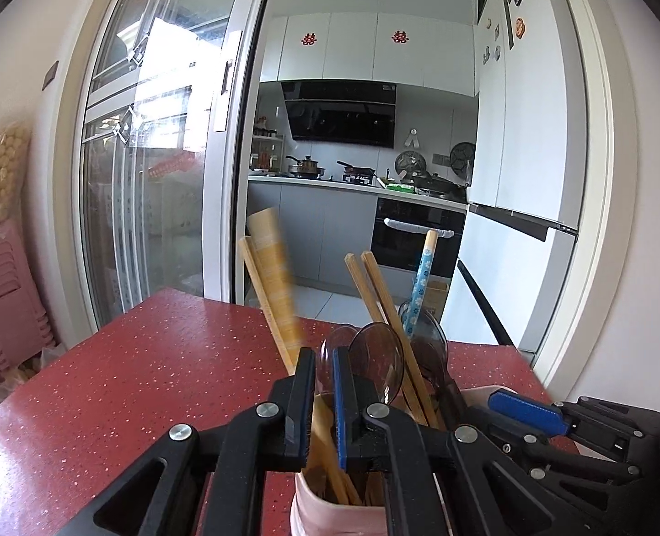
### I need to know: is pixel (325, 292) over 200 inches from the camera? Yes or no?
no

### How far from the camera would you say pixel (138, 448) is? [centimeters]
18.8 centimeters or so.

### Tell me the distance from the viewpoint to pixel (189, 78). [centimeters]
The camera is 43.2 centimeters from pixel (189, 78).

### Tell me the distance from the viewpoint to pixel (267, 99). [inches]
86.6 inches or so.

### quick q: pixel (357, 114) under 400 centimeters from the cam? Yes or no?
yes

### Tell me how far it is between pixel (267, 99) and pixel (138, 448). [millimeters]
Around 2669 millimeters.

